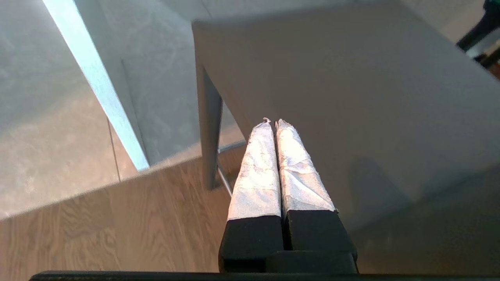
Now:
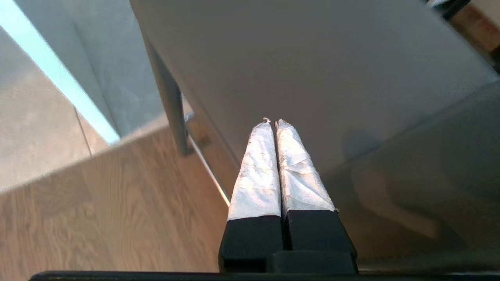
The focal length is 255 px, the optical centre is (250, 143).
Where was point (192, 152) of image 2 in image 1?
[218, 186]
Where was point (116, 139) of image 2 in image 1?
[145, 166]
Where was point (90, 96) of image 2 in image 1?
[130, 123]
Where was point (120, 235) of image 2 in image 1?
[138, 266]
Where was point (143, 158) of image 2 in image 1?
[169, 188]
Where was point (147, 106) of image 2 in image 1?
[178, 137]
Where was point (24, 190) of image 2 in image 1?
[52, 209]
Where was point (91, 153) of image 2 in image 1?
[120, 179]
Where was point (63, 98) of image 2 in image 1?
[101, 124]
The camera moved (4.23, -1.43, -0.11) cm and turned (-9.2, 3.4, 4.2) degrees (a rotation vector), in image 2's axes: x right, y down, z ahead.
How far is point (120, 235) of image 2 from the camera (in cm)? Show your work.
Same point in image 1: (138, 266)
Lens distortion: small
With the camera's turn undone = (138, 266) rotated by (9.2, -3.4, -4.2) degrees = (135, 229)
Shift in x = 135 - 120 = 15 px
Pixels from centre = 135 - 250 = -115 px
Depth = (focal length × move right - pixels from centre × move ahead) / shift = (255 × 4.23 - (-115) × (-0.11)) / 15 = (1078.65 - 12.65) / 15 = 1066 / 15 = 71.1 cm
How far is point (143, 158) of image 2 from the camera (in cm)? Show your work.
Same point in image 1: (169, 188)
Lens distortion: small
With the camera's turn undone = (169, 188) rotated by (9.2, -3.4, -4.2) degrees = (156, 153)
Shift in x = 156 - 143 = 13 px
Pixels from centre = 156 - 250 = -94 px
Depth = (focal length × move right - pixels from centre × move ahead) / shift = (255 × 4.23 - (-94) × (-0.11)) / 13 = (1078.65 - 10.34) / 13 = 1068.31 / 13 = 82.2 cm
